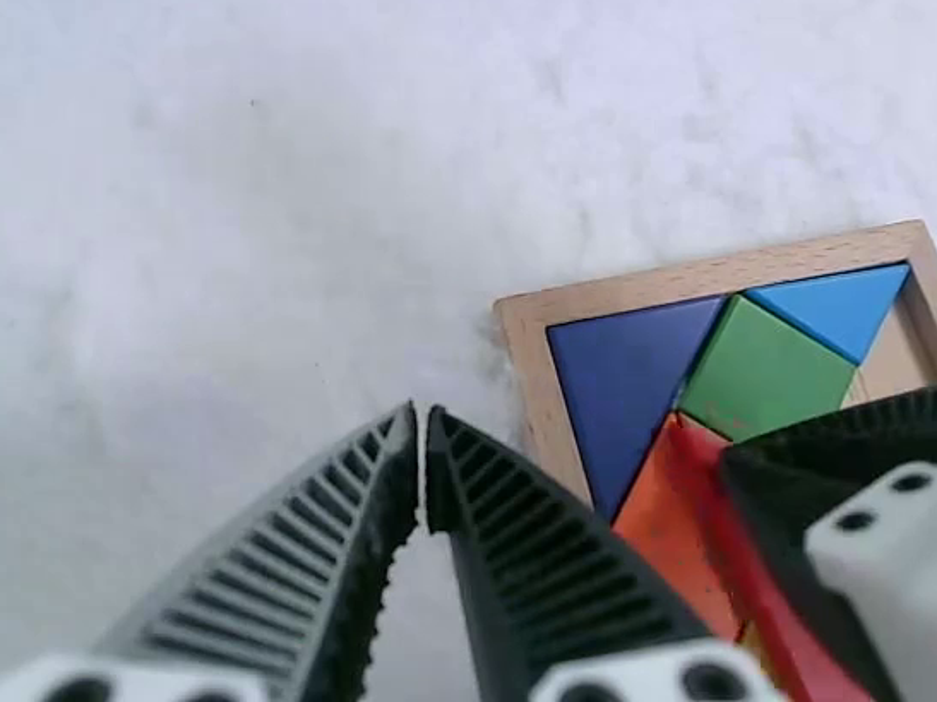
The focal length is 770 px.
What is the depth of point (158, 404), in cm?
17.5
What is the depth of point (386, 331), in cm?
18.8
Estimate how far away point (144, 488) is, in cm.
16.9
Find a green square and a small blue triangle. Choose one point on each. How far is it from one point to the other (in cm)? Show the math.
Green square: at (764, 377), depth: about 18.6 cm
Small blue triangle: at (841, 309), depth: about 19.5 cm
Offset across the image: about 2.8 cm
Depth offset = 19.5 - 18.6 = 0.9 cm
Total distance = sqrt(offset across the image^2 + depth offset^2) = sqrt(2.8^2 + 0.9^2) = 2.9 cm
